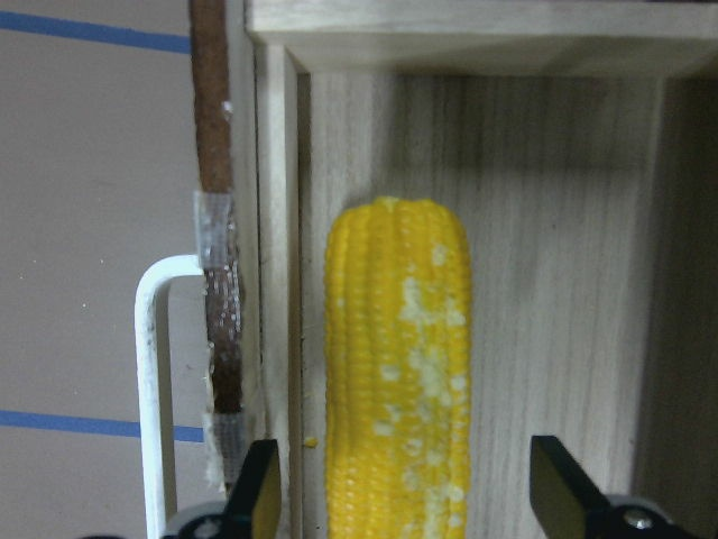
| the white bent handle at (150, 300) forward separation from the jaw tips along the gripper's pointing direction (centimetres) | 2 |
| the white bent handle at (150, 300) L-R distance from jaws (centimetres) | 8 to the left |
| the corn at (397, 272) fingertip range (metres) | 0.06 |
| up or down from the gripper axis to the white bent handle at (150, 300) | up |
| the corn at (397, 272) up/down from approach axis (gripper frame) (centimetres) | 6 up |
